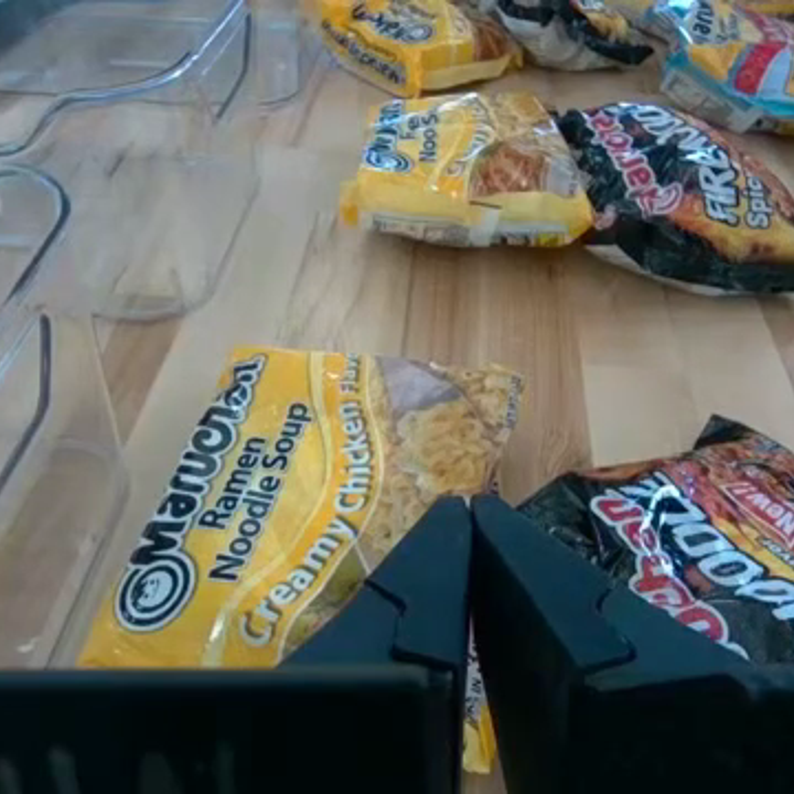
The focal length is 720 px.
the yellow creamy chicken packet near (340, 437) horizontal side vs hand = Left
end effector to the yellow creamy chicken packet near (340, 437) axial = 5 inches
